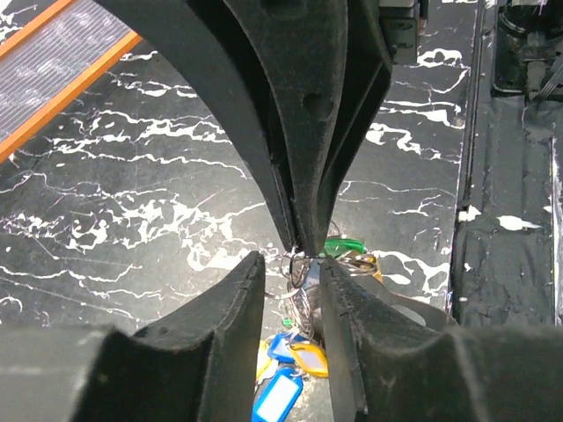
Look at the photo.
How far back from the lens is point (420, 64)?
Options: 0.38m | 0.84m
0.38m
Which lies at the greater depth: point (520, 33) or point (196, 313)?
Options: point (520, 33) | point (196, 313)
point (520, 33)
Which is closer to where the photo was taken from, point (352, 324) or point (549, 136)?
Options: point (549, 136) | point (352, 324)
point (352, 324)
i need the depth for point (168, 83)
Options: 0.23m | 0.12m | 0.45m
0.45m
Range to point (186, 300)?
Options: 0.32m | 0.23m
0.32m
